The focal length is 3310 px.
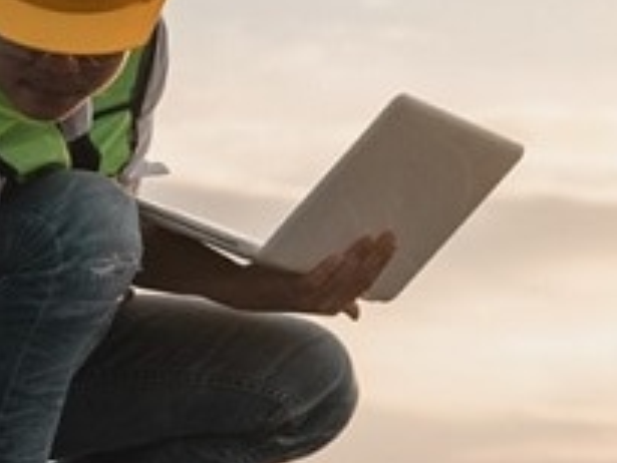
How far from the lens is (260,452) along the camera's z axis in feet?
17.5

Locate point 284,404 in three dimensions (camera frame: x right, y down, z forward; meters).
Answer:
(-0.04, 0.27, 5.25)

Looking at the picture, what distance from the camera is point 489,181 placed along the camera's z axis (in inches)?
201

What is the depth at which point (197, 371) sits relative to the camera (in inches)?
205

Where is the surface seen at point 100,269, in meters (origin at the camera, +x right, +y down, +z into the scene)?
(-0.29, 0.05, 4.66)

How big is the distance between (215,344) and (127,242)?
547mm

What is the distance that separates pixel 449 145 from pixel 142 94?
472 mm

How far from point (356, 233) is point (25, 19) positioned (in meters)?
0.72

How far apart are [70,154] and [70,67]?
0.77 feet

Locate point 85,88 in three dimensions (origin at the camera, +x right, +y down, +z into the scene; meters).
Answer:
(-0.31, -0.20, 4.66)

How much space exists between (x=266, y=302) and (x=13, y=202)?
638 mm

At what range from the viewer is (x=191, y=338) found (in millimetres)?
5216

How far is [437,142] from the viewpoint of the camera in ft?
16.5

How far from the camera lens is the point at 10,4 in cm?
459

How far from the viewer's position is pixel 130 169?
200 inches

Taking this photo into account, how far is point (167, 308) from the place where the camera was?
5201mm

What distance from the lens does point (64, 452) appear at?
5.35 meters

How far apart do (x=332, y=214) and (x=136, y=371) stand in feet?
1.39
